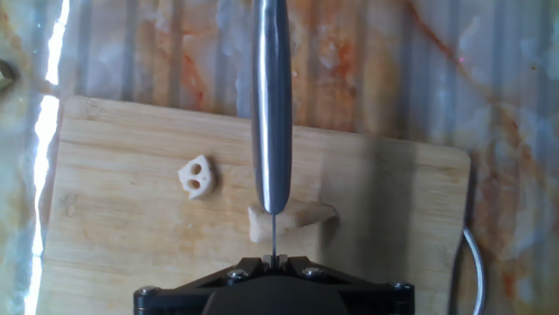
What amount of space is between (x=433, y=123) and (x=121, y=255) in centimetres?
28.4

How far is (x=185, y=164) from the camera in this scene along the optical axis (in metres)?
0.33

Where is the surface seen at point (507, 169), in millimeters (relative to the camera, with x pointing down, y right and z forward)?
(13, 196, 344)

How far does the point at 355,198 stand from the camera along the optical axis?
1.067 ft

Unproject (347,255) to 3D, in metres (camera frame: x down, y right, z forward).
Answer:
(0.083, 0.053, 0.324)

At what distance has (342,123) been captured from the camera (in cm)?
34.3

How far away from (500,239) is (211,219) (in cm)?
24.8

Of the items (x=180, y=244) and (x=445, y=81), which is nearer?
(x=180, y=244)

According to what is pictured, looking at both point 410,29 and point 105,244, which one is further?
point 410,29

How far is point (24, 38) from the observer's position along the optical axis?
34.3cm

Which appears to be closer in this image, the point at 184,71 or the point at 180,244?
the point at 180,244

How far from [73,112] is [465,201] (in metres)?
0.33

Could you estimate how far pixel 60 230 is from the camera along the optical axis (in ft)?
1.06

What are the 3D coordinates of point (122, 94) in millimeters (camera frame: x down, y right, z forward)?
(-51, -138, 343)

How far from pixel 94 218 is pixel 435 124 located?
0.30 metres

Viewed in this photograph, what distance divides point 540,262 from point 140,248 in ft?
1.11

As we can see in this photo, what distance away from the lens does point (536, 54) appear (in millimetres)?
346

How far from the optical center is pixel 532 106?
0.34 metres

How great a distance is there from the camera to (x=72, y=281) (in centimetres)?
32.1

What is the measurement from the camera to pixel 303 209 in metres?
0.32

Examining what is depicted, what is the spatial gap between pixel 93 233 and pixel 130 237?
0.03 metres
